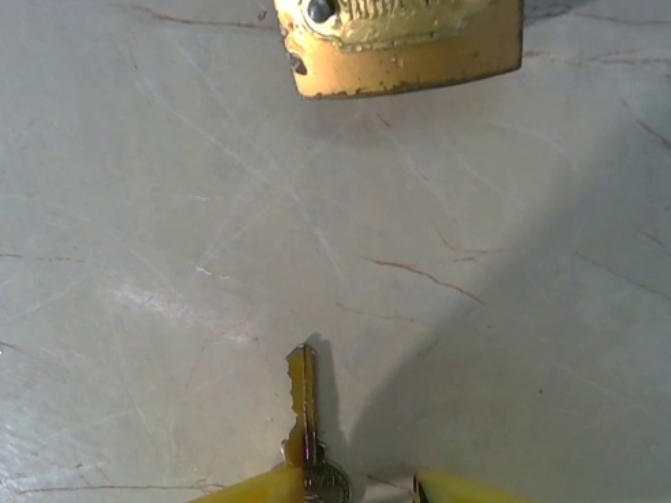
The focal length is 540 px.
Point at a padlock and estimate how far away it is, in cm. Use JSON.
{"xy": [393, 22], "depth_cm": 6.2}
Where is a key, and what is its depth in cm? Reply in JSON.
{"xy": [303, 395], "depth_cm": 9.3}
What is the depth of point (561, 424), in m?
0.088
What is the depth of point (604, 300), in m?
0.082
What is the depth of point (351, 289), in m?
0.087
